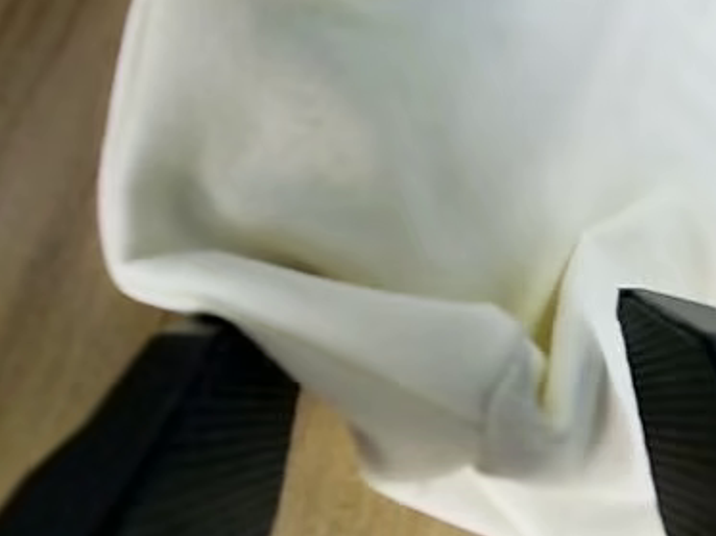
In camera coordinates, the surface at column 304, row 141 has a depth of 8.6 centimeters.
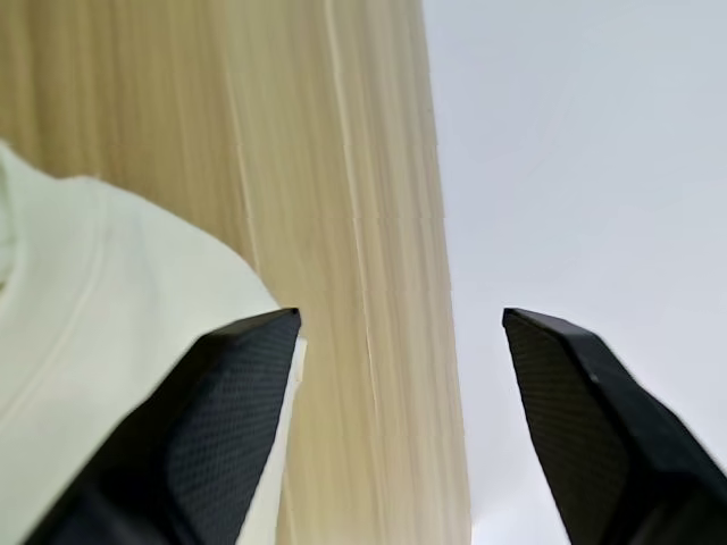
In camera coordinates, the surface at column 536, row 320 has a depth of 8.2 centimeters.
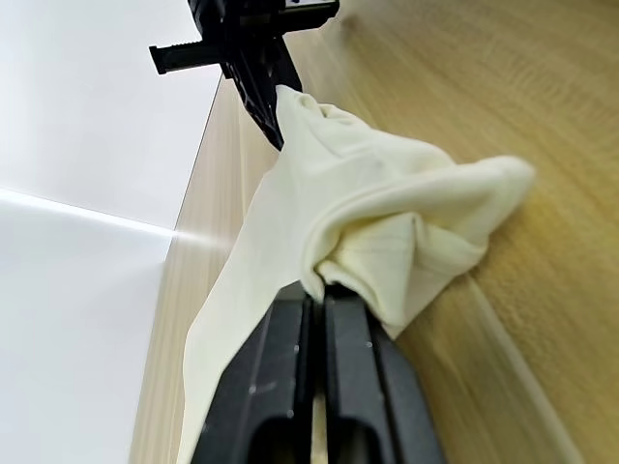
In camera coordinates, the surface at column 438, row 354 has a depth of 10.3 centimeters.
